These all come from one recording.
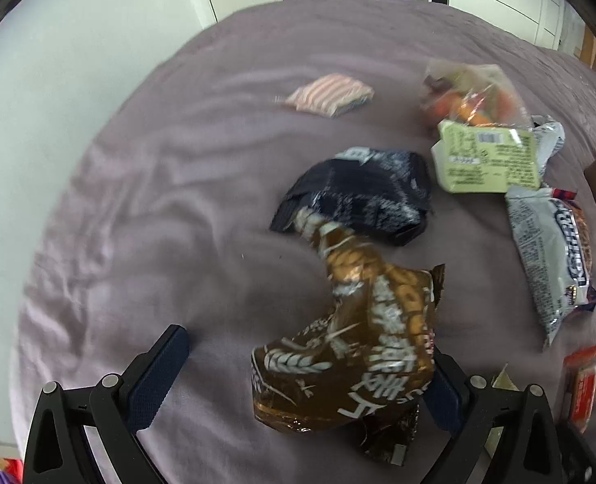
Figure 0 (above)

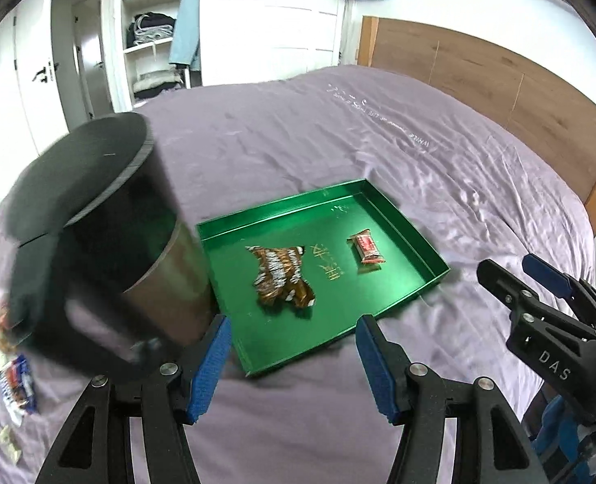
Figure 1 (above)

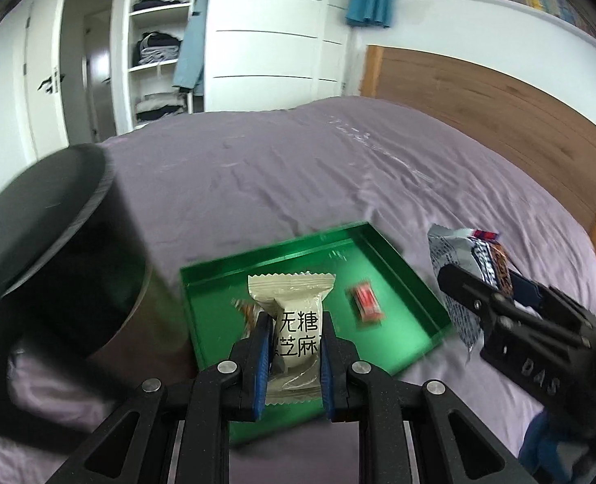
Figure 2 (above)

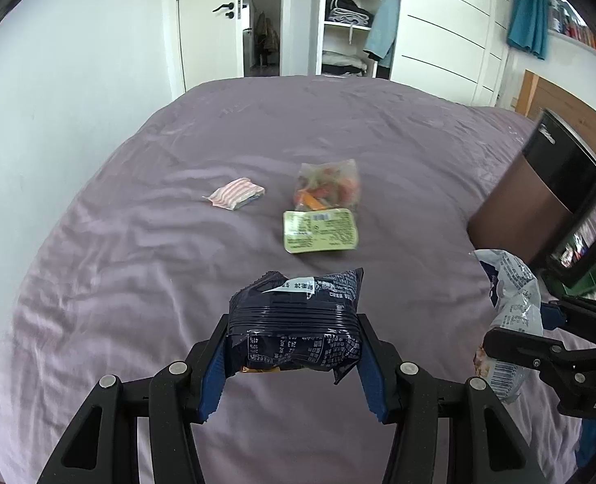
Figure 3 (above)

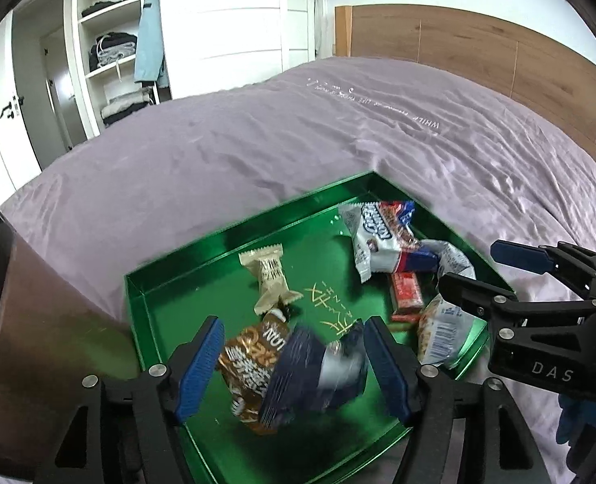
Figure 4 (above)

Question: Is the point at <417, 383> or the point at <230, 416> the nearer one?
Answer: point at <417, 383>

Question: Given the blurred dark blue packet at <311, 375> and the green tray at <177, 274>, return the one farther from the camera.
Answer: green tray

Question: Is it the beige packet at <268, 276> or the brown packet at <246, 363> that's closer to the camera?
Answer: brown packet

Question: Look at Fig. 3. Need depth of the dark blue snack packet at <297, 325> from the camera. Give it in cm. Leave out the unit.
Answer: 8.9

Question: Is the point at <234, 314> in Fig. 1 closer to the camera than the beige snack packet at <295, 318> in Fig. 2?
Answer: no

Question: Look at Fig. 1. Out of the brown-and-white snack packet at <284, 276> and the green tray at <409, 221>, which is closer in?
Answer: brown-and-white snack packet

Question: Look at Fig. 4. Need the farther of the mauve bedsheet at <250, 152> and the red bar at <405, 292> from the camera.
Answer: mauve bedsheet

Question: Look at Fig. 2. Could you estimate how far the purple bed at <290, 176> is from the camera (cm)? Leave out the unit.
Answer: 51.7

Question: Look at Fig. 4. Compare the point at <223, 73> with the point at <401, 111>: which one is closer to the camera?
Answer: point at <401, 111>

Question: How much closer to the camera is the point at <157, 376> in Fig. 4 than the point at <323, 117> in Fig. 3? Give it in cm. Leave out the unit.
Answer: 44.7

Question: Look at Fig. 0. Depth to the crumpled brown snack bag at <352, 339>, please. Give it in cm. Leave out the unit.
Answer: 5.9

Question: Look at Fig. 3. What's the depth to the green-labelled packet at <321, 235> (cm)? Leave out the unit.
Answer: 23.4

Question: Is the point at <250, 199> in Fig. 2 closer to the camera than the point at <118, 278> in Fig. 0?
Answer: no

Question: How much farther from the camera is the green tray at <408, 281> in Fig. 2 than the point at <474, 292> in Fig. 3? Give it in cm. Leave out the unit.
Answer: 11.4

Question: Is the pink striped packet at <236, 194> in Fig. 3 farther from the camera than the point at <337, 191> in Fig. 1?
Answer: no

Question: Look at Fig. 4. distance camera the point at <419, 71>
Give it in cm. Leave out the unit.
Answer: 56.3

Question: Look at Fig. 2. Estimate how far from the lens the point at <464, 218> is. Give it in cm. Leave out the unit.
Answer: 45.8

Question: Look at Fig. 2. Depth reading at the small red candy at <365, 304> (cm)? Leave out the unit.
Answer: 29.8

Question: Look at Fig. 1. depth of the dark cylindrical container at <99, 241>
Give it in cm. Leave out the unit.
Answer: 10.2

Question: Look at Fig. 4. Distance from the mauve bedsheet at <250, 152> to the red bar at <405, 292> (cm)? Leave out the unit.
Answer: 29.5

